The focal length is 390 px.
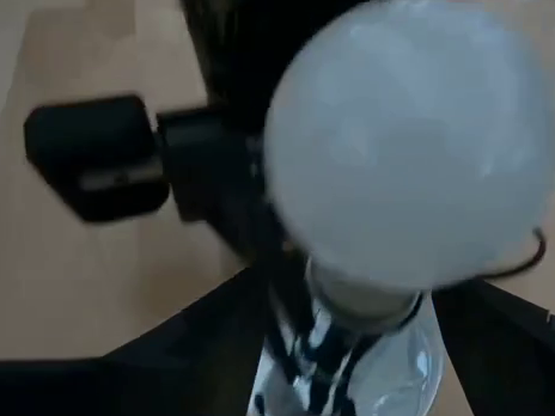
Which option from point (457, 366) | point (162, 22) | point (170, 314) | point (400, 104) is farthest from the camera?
point (162, 22)

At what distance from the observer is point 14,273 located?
212 millimetres

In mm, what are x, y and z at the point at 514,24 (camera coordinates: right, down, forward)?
(240, -186, 371)

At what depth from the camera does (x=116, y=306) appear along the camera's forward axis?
20.2cm

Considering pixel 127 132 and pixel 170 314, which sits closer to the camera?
pixel 127 132

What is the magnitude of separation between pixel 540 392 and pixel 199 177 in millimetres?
116

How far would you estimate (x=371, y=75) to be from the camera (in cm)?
6.0

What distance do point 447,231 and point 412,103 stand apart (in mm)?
21

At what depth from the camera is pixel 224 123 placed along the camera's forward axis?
5.99 inches

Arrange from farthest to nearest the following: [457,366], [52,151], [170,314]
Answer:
[170,314], [52,151], [457,366]

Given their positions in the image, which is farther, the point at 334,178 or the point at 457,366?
the point at 457,366

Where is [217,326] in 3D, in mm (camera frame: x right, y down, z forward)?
(-11, 21, 70)

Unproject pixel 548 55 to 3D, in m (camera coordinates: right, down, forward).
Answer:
(0.253, -0.143, 0.340)

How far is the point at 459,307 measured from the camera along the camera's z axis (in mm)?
86

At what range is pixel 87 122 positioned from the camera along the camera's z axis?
0.462ft

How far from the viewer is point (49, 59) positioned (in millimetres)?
316

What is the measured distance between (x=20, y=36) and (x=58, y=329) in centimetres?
25.9

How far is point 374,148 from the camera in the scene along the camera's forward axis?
0.193 ft

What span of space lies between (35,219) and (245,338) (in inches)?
7.75

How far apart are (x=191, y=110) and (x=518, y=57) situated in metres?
0.12

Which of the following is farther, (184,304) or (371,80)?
(184,304)

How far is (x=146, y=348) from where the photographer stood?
63 millimetres
